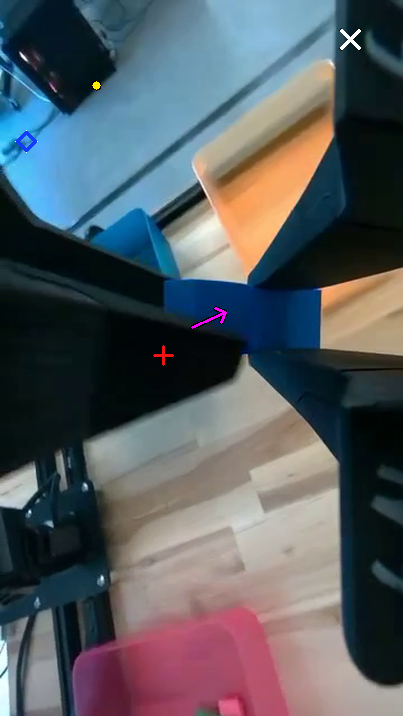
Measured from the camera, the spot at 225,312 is 9.9 centimetres away.
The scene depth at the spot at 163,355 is 7.3 centimetres.
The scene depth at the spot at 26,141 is 271.6 centimetres.
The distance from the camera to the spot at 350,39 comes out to 3.6 centimetres.
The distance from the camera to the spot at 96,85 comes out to 243.5 centimetres.
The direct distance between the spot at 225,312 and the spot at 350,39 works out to 6.7 centimetres.
